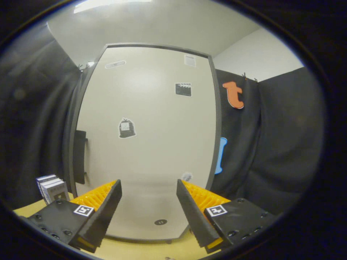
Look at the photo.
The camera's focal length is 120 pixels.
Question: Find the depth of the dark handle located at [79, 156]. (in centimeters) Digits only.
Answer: 17.5

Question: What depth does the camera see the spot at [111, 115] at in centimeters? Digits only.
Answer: 21.2

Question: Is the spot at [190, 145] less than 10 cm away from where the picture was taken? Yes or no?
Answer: No.

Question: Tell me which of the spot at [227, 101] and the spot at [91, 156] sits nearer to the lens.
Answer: spot at [91, 156]

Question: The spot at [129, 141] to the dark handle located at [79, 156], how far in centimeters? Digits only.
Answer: 11.1

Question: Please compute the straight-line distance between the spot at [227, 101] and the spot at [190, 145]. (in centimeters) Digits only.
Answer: 68.2

